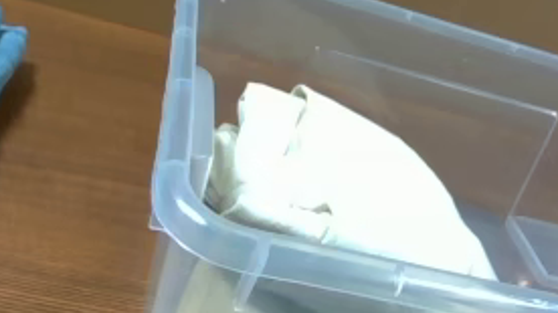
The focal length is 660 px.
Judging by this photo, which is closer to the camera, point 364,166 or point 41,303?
point 41,303

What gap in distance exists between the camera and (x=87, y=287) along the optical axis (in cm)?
32.6

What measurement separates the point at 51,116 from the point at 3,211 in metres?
0.106

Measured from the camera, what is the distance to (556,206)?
1.730 ft

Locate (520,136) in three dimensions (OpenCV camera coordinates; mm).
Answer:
(174, -15, 486)

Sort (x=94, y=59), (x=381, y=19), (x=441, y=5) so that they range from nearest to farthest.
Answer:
(x=381, y=19) → (x=94, y=59) → (x=441, y=5)

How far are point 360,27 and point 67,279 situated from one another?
9.29 inches

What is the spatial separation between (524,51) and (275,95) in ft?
0.596

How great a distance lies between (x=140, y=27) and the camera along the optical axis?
595 millimetres

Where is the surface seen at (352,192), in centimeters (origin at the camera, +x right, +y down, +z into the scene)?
(3.6, 1.8, 33.5)

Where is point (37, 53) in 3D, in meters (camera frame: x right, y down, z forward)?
(-0.189, -0.081, 0.500)

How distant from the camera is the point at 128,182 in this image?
0.407m

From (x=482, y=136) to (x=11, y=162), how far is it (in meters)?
0.322

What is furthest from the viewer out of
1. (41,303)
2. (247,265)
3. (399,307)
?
(41,303)

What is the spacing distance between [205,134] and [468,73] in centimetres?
26.5

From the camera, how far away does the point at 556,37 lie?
2.125ft

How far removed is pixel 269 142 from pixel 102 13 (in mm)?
298

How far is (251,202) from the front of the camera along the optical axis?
0.302 m

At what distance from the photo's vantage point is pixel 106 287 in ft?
1.082

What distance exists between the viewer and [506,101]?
0.468 metres

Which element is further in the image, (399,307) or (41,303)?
(41,303)

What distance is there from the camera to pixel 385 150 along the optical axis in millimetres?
380

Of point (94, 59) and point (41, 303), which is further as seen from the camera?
point (94, 59)
